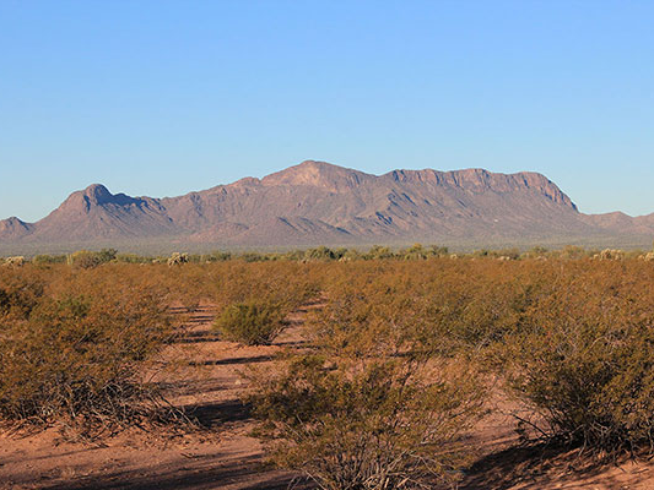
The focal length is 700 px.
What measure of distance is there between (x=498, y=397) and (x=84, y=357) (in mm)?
8612

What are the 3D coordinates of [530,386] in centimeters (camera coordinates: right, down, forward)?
(293, 204, 1003)

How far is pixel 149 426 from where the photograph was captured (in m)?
11.9

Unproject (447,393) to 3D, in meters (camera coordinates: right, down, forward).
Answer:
(1.48, 1.83, 8.58)

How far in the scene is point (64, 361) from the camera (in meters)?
11.0

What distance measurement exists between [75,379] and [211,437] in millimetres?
2486

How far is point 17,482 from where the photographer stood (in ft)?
31.4

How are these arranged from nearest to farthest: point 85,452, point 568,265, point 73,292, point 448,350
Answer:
point 85,452 → point 448,350 → point 73,292 → point 568,265

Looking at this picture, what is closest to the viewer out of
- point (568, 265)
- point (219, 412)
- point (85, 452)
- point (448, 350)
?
point (85, 452)

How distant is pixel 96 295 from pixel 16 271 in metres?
15.1

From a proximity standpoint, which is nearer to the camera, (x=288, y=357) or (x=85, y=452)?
(x=288, y=357)

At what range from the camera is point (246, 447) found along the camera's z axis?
1155cm

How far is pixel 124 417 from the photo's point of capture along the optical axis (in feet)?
37.7

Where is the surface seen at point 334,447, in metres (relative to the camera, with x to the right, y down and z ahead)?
(0.09, 2.42, 8.32)

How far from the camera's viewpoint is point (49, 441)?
11.2 metres

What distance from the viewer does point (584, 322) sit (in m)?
11.2

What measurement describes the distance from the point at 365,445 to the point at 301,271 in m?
34.7

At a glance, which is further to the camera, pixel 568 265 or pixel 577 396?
pixel 568 265

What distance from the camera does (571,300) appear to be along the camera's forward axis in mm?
13713

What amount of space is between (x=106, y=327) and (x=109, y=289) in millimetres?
10118

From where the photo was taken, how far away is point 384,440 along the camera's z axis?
817cm

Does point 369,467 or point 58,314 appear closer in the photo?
point 369,467

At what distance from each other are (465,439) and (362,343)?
3.63m
